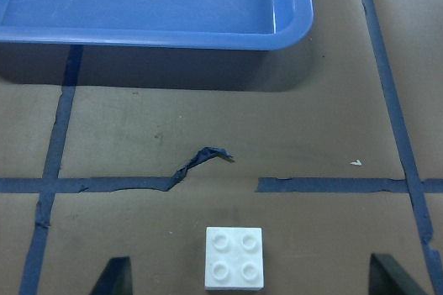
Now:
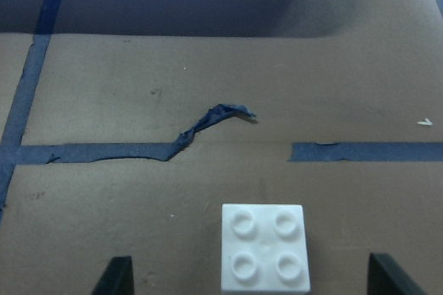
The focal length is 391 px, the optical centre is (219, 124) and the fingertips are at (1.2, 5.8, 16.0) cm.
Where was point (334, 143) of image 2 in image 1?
[289, 178]
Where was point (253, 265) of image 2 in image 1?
[226, 270]
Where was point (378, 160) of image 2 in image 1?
[319, 192]
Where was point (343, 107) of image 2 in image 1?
[298, 150]
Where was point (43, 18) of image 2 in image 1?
[68, 71]
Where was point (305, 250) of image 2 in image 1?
[262, 259]
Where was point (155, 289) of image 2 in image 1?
[159, 285]
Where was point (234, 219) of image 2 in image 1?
[214, 238]
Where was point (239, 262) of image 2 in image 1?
[217, 268]
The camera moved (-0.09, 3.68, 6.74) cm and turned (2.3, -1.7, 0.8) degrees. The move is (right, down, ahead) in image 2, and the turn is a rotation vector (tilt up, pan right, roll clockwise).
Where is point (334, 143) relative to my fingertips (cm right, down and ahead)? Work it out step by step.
In image 1: (289, 178)
Lens distortion: small
Corrected for the turn = (289, 178) rotated by (-2.3, 1.7, -0.8) degrees = (302, 193)
Disparity in y = 193 - 143 = 50 px
Pixels from centre = 193 - 124 = 69 px
Depth = (focal length * move down - pixels from centre * move ahead) / disparity = (391 * 3.68 - 69 * 6.74) / 50 = (1438.88 - 465.06) / 50 = 973.82 / 50 = 19.5 cm
Right of the camera = (x - centre x) * depth / focal length = (334 - 219) * 19.5 / 391 = 5.7 cm
Down from the camera = (y - centre y) * depth / focal length = (143 - 124) * 19.5 / 391 = 0.9 cm
From the fingertips = (right, down, depth) - fingertips = (5.7, 0.9, 19.5) - (1.2, 5.8, 16.0) = (4.5, -4.9, 3.5) cm
Between the fingers? no
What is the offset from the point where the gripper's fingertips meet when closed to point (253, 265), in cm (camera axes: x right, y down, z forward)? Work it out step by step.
In image 1: (226, 270)
Lens distortion: small
Corrected for the turn = (226, 270) rotated by (-2.3, 1.7, -0.8) degrees = (240, 288)
Disparity in y = 288 - 265 = 23 px
Pixels from centre = 288 - 124 = 164 px
Depth = (focal length * move down - pixels from centre * move ahead) / disparity = (391 * 3.68 - 164 * 6.74) / 23 = (1438.88 - 1105.36) / 23 = 333.52 / 23 = 14.5 cm
Right of the camera = (x - centre x) * depth / focal length = (253 - 219) * 14.5 / 391 = 1.3 cm
Down from the camera = (y - centre y) * depth / focal length = (265 - 124) * 14.5 / 391 = 5.2 cm
From the fingertips = (right, down, depth) - fingertips = (1.3, 5.2, 14.5) - (1.2, 5.8, 16.0) = (0.1, -0.6, -1.5) cm
Between the fingers? yes
